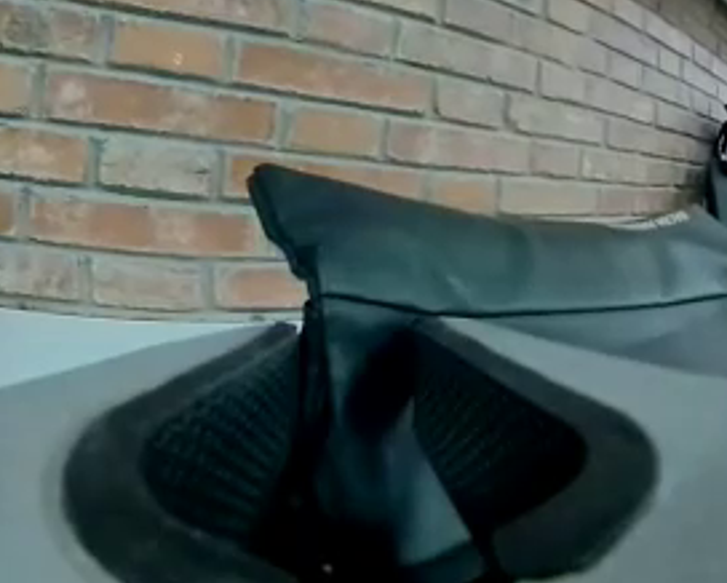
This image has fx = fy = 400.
The black fabric at (364, 391) and the surface at (469, 383): which is further from the camera? Write "can't see it" for anything that's not in the picture.
the black fabric at (364, 391)
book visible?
no
I'd like the distance from the camera to the surface at (375, 175). Answer in millimeters.
445mm
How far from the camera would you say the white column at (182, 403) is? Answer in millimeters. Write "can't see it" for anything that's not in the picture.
can't see it
